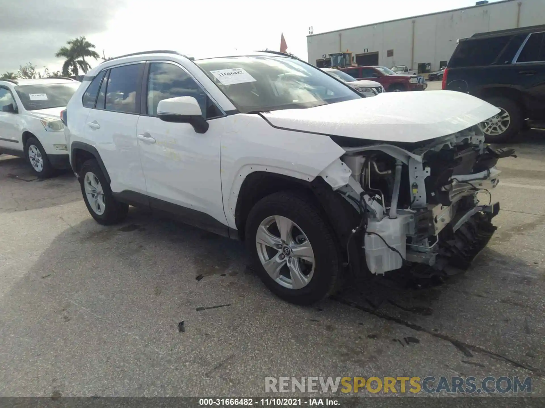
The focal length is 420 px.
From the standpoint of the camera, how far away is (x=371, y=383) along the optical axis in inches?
91.4

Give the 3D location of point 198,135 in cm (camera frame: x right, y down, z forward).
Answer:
(-59, -55, 336)

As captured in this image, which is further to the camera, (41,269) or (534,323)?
(41,269)

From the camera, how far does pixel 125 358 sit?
269 centimetres

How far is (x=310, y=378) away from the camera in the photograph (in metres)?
2.39

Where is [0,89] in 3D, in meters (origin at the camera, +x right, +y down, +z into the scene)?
(-5.93, -2.51, 9.18)

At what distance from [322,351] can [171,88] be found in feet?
8.46

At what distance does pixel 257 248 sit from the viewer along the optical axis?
10.6ft

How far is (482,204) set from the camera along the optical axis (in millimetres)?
4000

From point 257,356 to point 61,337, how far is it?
145 cm

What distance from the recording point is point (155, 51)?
4.09 meters

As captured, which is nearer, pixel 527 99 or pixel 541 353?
pixel 541 353

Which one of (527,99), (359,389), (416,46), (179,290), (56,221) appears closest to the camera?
(359,389)

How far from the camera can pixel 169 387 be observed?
2.41 metres

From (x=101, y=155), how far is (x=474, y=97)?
3.75 m

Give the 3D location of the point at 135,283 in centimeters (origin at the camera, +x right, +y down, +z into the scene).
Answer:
(-120, 70, 370)

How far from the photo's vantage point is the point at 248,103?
10.8 feet

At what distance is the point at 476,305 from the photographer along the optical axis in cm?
294

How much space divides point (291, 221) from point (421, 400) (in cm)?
132

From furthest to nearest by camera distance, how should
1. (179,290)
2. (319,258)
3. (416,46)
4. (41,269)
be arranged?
(416,46) → (41,269) → (179,290) → (319,258)

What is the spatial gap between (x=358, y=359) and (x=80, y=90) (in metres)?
4.47

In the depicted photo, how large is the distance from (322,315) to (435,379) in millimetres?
879

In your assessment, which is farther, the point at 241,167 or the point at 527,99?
the point at 527,99
